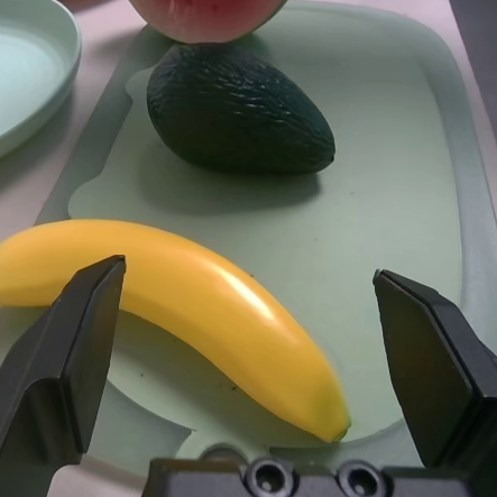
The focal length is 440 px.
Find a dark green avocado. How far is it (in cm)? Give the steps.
Position in the image: (227, 110)
Endpoints: (148, 108), (316, 108)
Span in pixels = 316 - 148 = 168 px
Real span ≈ 8.3 cm
Depth = focal length · real span / span in pixels = 440 · 8.3 / 168 = 21.7 cm
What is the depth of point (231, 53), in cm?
21.5
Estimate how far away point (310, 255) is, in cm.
20.6
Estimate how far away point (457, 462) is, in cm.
8.7
